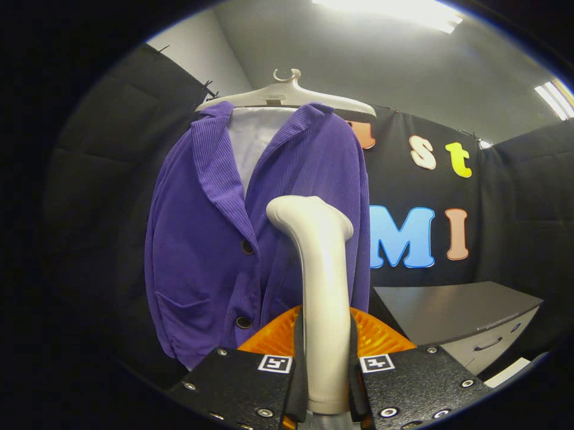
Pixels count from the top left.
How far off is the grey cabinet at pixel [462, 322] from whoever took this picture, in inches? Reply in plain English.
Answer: The grey cabinet at pixel [462, 322] has a depth from the camera of 8.4 inches.
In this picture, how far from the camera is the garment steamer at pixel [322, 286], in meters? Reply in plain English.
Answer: The camera is separated from the garment steamer at pixel [322, 286] by 0.114 meters.
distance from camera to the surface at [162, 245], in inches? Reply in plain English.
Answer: The surface at [162, 245] appears at a camera distance of 10.9 inches.
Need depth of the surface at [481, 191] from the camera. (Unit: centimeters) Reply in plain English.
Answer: In camera coordinates, the surface at [481, 191] has a depth of 71.1 centimeters.
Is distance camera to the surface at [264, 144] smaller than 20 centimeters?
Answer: no
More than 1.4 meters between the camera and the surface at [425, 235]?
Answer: no
